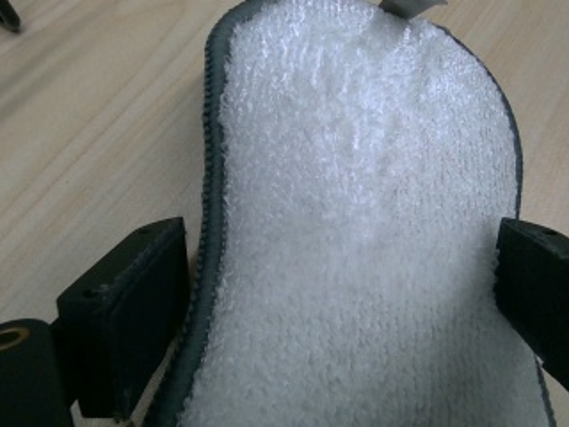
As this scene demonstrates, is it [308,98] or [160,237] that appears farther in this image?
[308,98]

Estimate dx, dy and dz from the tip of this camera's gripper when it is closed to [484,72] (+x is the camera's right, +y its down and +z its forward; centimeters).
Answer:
(4.6, -5.2, 0.3)

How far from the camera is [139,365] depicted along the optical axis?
7.0 cm

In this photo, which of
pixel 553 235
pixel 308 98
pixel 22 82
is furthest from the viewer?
pixel 22 82

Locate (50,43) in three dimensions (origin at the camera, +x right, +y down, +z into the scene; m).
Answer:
(-0.076, -0.056, 0.130)

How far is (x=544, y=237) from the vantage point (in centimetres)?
7.7

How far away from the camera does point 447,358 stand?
8.3cm

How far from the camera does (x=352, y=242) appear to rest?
0.09m

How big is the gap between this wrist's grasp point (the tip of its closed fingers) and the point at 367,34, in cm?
6.2

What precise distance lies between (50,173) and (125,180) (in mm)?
21

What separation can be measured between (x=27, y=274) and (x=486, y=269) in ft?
0.38

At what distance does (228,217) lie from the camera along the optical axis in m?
0.09

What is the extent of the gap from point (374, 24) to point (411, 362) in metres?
0.10

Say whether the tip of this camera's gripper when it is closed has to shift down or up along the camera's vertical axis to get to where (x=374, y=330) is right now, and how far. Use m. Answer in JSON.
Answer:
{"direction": "down", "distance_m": 0.018}

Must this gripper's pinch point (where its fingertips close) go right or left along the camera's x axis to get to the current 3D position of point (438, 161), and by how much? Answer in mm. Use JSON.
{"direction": "right", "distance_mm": 24}

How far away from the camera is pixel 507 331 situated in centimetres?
8.6

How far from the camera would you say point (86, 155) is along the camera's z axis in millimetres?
117

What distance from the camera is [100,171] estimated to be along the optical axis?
0.379 ft

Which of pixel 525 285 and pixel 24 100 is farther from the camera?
pixel 24 100

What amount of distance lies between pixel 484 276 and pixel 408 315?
0.02 m

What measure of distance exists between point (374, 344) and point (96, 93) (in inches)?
4.36

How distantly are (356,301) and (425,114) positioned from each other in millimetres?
55

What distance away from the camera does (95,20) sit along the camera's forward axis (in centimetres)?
13.4

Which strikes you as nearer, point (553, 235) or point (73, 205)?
point (553, 235)

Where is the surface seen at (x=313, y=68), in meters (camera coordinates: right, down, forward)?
(0.008, -0.040, 0.107)

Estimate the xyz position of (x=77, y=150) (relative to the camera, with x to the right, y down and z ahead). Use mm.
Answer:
(-61, -19, 117)

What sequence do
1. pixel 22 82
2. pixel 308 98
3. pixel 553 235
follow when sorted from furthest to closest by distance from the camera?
pixel 22 82
pixel 308 98
pixel 553 235
